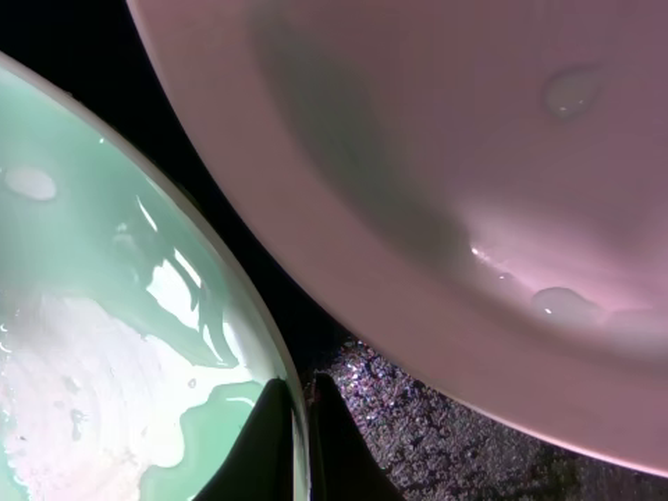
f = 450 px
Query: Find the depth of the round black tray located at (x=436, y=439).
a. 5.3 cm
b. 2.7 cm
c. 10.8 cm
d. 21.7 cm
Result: c.
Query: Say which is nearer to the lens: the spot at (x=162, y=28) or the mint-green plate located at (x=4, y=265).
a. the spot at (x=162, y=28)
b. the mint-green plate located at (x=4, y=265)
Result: a.
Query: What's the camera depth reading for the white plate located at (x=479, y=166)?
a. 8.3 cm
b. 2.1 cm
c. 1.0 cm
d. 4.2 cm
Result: a.
